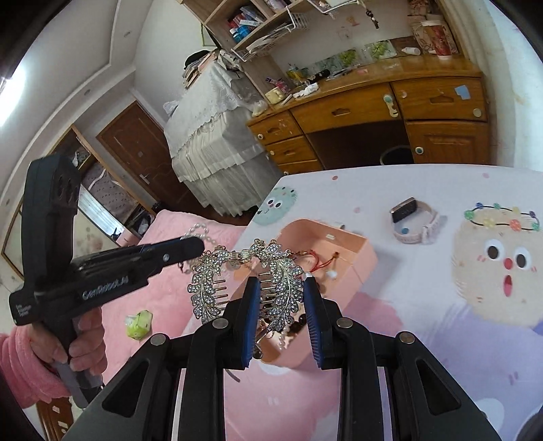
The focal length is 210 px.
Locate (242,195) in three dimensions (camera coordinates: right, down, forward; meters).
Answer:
(-0.325, -0.327, 1.730)

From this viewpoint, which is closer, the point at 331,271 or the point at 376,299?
the point at 376,299

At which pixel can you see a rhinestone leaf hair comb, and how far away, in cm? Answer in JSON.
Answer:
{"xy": [278, 288], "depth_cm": 12.2}

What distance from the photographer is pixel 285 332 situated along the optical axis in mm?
244

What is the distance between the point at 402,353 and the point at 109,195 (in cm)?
322.0

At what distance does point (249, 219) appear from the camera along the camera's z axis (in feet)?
5.872

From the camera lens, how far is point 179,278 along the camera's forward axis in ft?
2.640

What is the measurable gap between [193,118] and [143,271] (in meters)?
1.731

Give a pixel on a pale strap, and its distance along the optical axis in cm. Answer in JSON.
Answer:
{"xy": [412, 221], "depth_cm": 24.7}

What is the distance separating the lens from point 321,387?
18.2 cm

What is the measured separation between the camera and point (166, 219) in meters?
1.544

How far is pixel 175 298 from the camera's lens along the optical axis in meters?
0.735

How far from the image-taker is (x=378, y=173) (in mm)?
341

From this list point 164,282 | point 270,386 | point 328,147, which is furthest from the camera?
point 328,147

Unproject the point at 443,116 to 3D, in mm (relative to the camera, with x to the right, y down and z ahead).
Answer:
(551, -399, 467)

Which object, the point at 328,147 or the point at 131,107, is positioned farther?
the point at 131,107

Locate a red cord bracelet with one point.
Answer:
(317,259)

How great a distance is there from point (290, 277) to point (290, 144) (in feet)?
3.517

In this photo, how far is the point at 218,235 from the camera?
0.798 metres

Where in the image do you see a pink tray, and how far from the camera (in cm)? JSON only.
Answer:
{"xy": [359, 257], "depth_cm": 21.5}

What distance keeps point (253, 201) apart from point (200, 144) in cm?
65.0
